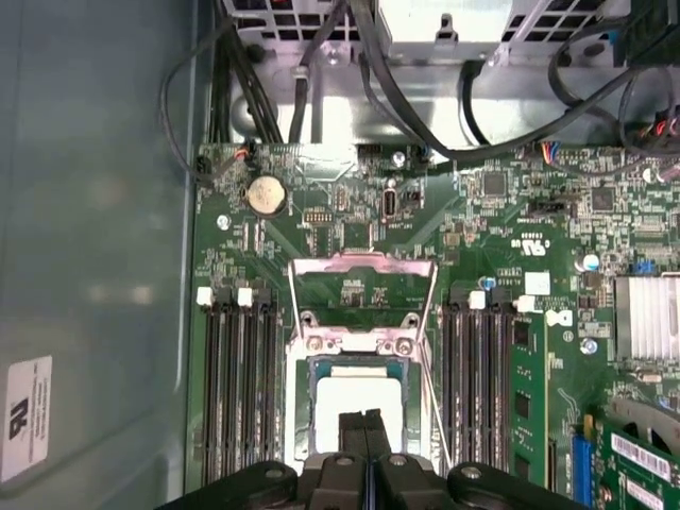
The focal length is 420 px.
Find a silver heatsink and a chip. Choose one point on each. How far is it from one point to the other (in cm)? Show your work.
Silver heatsink: pixel (648, 310), depth ≈ 21.2 cm
Chip: pixel (494, 180), depth ≈ 22.7 cm
Offset across the image ≈ 10.1 cm
Depth offset = 22.7 - 21.2 = 1.5 cm
Distance = sqrt(offset across the image^2 + depth offset^2) = sqrt(10.1^2 + 1.5^2) = 10.2 cm
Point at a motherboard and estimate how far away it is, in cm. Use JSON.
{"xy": [490, 302], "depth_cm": 20.8}
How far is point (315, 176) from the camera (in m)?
0.23
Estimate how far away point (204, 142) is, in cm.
24.3
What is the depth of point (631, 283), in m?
0.21
